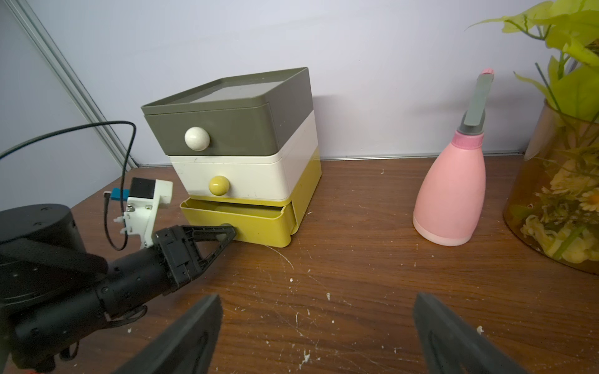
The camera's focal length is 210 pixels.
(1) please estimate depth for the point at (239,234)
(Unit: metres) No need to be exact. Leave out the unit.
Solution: 0.36
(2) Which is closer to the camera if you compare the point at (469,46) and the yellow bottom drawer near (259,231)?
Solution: yellow bottom drawer near (259,231)
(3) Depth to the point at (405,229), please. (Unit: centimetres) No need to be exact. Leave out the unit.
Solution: 35
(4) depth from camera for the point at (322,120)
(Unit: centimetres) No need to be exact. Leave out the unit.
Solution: 52
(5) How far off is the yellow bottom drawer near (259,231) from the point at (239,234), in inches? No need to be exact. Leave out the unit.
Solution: 2
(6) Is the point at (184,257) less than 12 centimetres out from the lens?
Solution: nope
